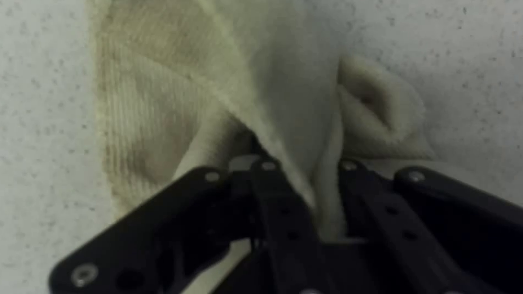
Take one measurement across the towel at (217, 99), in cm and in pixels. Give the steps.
Physical size ≈ 12.2 cm
Opposite edges: (96, 113), (402, 79)
Size in pixels = √((402 - 96)² + (113 - 79)²) = 308 px
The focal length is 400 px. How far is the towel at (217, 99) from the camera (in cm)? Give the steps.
Distance = focal length × physical size / size in pixels = 400 × 12.2 / 308 = 15.8 cm
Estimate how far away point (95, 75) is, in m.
0.165
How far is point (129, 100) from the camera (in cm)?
16.2
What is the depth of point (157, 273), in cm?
9.0
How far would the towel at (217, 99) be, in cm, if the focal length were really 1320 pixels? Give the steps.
Distance = focal length × physical size / size in pixels = 1320 × 12.2 / 308 = 52.3 cm
